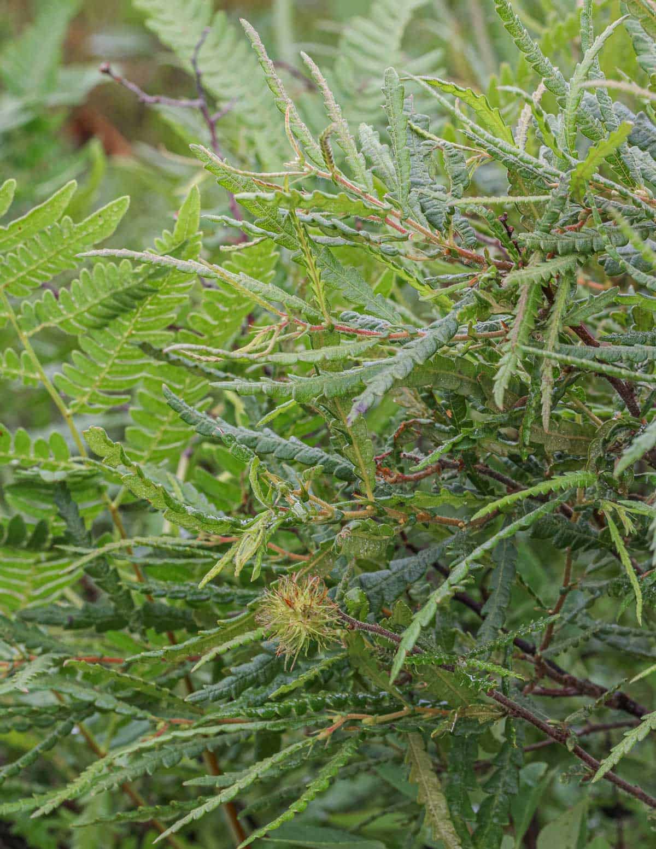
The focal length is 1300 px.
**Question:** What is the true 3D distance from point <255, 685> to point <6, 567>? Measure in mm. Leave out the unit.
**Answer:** 132

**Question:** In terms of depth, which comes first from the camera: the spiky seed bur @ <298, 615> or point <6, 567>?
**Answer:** spiky seed bur @ <298, 615>

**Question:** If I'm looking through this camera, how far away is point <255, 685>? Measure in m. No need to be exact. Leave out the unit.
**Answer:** 0.44

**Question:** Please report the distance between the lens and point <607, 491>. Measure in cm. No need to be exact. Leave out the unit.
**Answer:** 39

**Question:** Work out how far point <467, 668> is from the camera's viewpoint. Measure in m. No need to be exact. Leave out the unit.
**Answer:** 0.40

